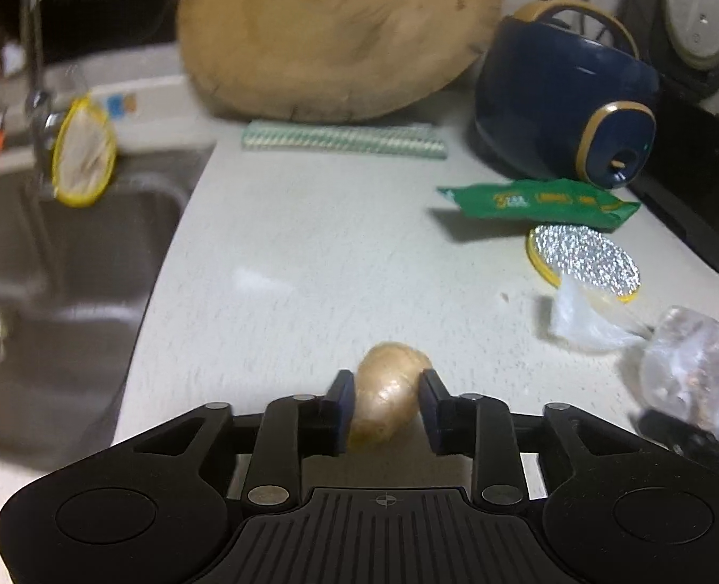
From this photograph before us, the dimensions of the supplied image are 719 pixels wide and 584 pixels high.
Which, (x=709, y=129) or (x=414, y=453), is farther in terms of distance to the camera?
(x=709, y=129)

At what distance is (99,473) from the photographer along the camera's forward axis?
60 mm

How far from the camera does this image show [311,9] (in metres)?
0.371

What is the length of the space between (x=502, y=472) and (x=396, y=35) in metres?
0.460

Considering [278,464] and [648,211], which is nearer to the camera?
[278,464]

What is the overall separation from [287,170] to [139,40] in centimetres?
31.7

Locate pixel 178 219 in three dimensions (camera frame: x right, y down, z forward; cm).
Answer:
(-19.3, -7.5, 38.7)

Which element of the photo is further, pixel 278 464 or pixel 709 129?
pixel 709 129

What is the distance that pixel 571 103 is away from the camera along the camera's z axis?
1.008ft

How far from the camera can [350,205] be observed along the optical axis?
33.4 cm

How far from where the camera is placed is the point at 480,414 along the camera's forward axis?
0.312 feet

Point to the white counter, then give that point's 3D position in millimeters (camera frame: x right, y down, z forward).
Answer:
(299,252), at (-43, -28, 280)

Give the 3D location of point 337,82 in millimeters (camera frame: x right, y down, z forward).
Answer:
(-28, -240, 412)

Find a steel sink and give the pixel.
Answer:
(39, 273)

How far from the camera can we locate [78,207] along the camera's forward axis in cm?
38.2

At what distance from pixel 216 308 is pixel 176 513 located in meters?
0.189

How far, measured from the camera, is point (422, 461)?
0.172 meters

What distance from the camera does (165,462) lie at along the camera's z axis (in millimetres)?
67

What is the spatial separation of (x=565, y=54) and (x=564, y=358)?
279 millimetres
